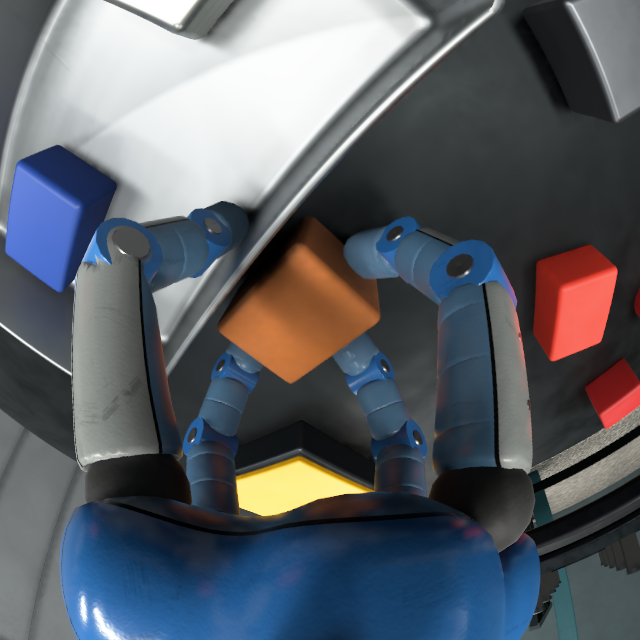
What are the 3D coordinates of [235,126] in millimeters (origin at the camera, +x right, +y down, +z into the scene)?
(-30, -69, 99)

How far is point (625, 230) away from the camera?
11.6cm

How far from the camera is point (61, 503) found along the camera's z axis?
1465mm

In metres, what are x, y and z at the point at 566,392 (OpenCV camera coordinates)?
(0.198, 0.058, 0.203)

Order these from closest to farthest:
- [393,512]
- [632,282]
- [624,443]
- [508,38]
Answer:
[393,512]
[508,38]
[632,282]
[624,443]

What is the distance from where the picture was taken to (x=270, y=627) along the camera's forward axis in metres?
0.020

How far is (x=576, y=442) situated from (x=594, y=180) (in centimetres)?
30.7

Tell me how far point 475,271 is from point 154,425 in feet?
0.228

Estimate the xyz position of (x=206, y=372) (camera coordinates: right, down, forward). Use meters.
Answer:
(-0.069, 0.032, 0.186)

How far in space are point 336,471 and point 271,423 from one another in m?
0.058

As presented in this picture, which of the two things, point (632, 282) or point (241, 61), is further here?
point (632, 282)

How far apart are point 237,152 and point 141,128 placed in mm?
41

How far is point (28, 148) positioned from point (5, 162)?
2.1cm

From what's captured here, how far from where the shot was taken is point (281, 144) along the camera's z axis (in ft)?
0.340

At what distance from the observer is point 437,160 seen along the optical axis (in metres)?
0.108

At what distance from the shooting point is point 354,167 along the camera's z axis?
11.2cm

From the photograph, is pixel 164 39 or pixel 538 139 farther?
pixel 538 139

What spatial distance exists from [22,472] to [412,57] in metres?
2.631

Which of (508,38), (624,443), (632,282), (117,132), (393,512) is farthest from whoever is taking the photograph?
(624,443)

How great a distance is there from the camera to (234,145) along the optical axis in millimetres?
103

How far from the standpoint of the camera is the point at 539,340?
15.1cm

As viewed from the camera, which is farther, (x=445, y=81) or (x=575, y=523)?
(x=575, y=523)

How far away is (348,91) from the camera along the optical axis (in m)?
0.091
